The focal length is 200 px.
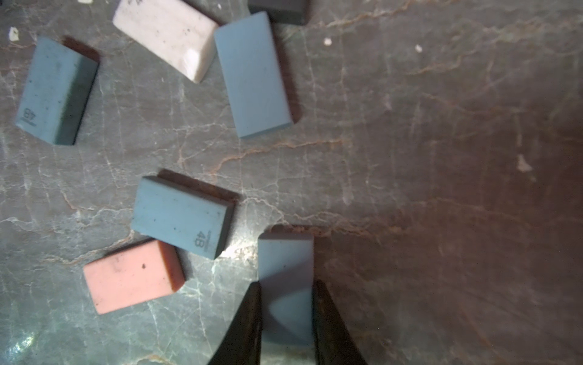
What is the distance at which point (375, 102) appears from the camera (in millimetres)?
90

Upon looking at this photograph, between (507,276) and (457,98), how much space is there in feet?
0.243

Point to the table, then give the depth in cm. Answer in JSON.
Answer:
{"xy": [441, 158], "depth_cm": 8.8}

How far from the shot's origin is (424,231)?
91mm

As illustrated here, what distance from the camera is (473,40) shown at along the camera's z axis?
8.4cm

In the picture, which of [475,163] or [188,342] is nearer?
[475,163]

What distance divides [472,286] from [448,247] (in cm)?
1.9

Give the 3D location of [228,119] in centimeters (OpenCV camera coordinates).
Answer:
(-2.9, -2.7, 9.9)

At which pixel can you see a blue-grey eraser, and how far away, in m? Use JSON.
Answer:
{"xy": [286, 256], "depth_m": 0.090}

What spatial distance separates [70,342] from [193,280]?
0.086 meters

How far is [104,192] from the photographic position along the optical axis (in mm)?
110

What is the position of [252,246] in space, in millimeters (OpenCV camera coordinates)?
(-17, 31, 101)

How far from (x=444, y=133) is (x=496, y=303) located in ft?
0.236

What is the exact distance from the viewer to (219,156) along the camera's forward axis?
3.96 inches

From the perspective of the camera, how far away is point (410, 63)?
88 mm

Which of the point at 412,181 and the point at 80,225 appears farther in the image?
the point at 80,225

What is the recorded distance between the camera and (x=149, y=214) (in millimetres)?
96

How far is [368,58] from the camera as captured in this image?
0.294 ft
